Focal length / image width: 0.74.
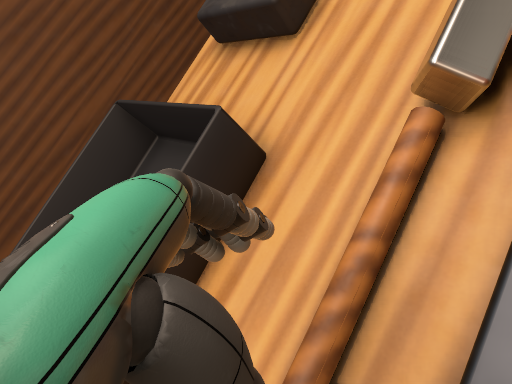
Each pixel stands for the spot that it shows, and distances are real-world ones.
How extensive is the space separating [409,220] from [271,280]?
162mm

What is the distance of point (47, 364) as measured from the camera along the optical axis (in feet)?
0.22

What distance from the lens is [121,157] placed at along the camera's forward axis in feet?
2.28

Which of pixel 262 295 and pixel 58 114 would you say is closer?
pixel 262 295

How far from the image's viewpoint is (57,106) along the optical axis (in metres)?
1.58

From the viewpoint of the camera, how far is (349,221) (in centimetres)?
41.3

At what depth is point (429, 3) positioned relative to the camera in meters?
0.51

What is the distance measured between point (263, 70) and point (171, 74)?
1.38 meters

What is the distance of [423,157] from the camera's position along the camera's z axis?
1.224 feet

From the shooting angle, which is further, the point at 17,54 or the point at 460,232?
the point at 17,54

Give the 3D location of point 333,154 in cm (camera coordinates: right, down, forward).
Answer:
(9.6, -4.6, 47.3)

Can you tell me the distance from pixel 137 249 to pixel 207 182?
37.5 centimetres

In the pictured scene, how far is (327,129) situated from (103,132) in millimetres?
395

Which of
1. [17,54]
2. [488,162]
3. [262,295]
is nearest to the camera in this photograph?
[488,162]

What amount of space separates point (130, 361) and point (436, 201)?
34.6 centimetres

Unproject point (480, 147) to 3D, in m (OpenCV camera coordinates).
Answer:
(0.218, -0.043, 0.370)

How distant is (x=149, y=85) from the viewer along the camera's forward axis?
1843 millimetres

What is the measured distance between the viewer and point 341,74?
0.54 m

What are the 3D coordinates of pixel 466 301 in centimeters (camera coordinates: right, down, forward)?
(17.3, 9.0, 31.3)

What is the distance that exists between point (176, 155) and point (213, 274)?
25.9 cm

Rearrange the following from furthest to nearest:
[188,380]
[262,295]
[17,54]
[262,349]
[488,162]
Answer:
[17,54], [262,295], [262,349], [488,162], [188,380]

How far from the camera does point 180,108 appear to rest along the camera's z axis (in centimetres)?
53.0

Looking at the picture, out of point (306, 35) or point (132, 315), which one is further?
point (306, 35)
